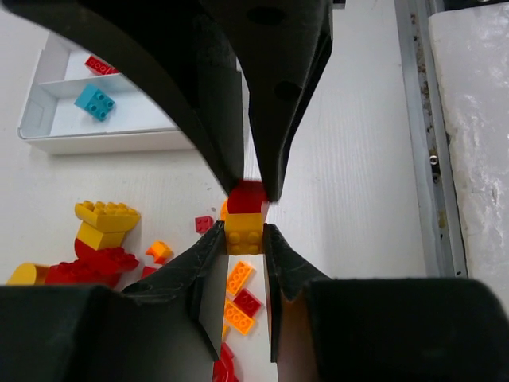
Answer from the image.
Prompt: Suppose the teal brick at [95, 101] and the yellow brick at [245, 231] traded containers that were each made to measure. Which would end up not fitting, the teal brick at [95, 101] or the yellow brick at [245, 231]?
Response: the teal brick

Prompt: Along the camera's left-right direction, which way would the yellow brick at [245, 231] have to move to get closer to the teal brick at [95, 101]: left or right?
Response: left

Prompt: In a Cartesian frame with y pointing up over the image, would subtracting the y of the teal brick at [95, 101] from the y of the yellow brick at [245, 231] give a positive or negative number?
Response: negative

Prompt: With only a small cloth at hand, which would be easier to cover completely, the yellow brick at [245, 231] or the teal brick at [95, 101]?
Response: the yellow brick

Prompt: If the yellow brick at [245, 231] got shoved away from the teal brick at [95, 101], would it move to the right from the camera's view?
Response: yes

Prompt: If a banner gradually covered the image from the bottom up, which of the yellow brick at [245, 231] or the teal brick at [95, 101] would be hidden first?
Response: the yellow brick

